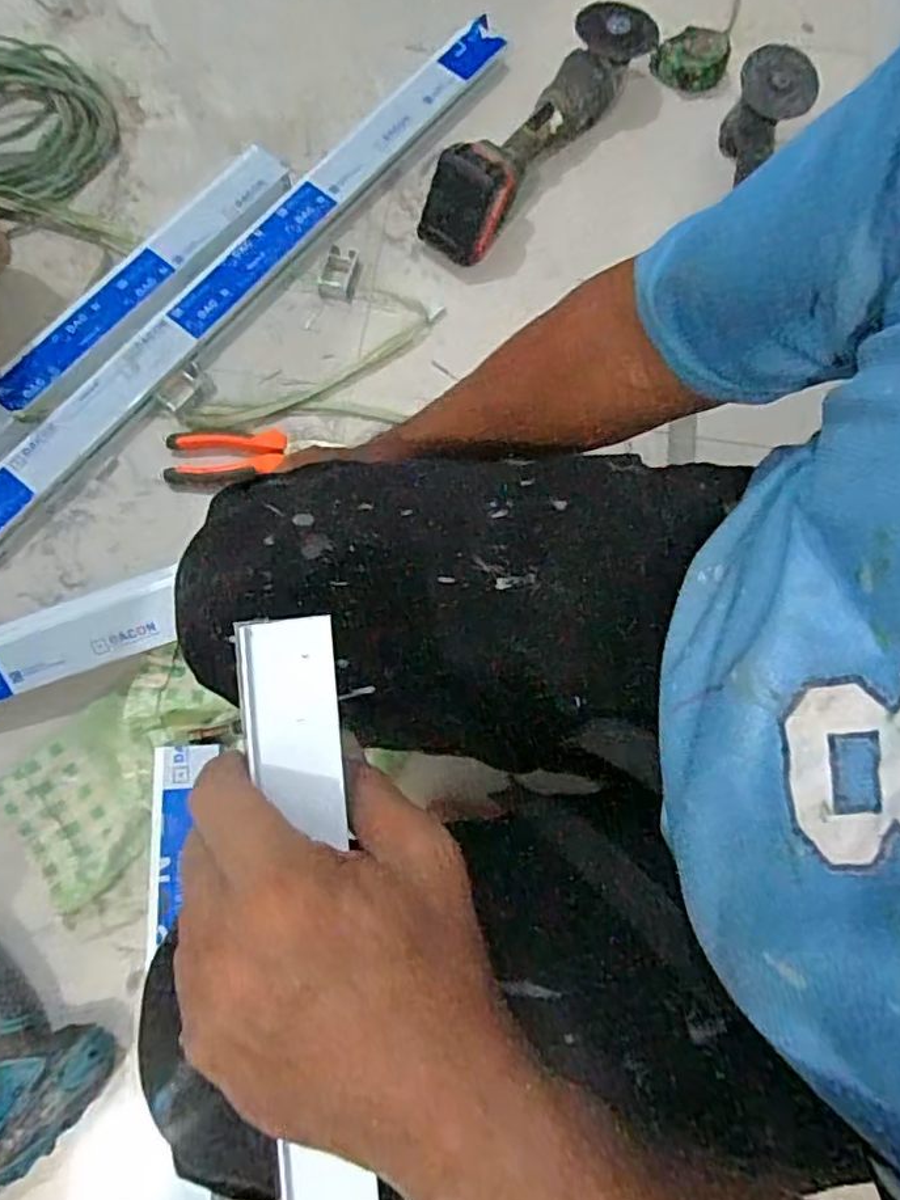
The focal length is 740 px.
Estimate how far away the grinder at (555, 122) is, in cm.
89.1
